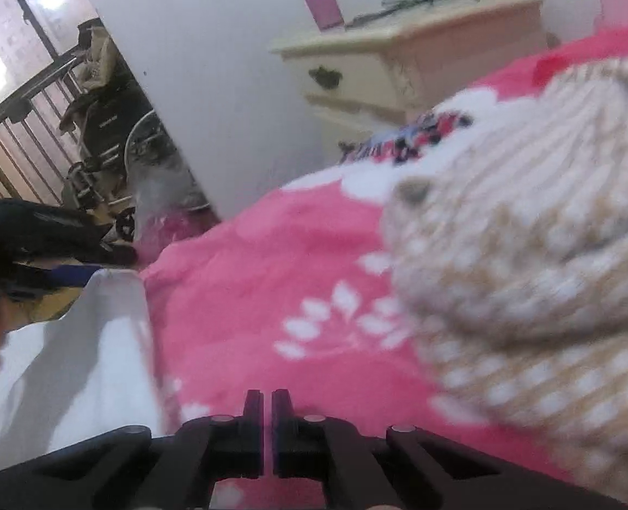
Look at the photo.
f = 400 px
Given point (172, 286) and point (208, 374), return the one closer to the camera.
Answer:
point (208, 374)
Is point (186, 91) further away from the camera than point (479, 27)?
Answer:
yes
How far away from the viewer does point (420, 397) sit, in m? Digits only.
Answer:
0.146
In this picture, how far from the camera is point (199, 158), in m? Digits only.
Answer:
1.151
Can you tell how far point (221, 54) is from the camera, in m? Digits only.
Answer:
1.011
